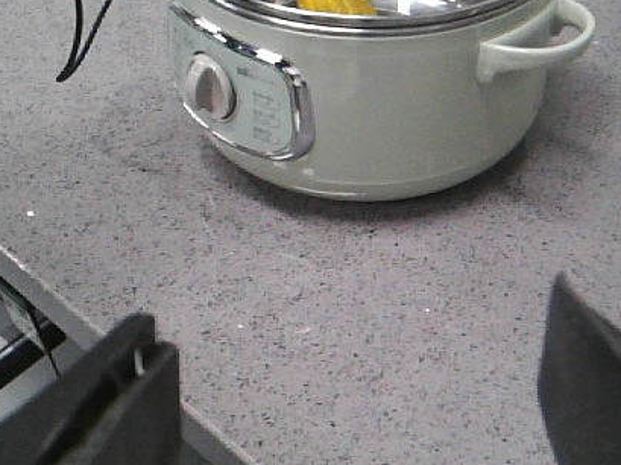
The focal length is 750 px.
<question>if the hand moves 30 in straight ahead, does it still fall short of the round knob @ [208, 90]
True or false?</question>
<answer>false</answer>
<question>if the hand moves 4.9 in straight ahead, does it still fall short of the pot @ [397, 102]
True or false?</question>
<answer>true</answer>
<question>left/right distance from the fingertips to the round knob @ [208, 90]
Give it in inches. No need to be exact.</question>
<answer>left by 3</answer>
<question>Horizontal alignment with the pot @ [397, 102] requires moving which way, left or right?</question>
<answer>right</answer>
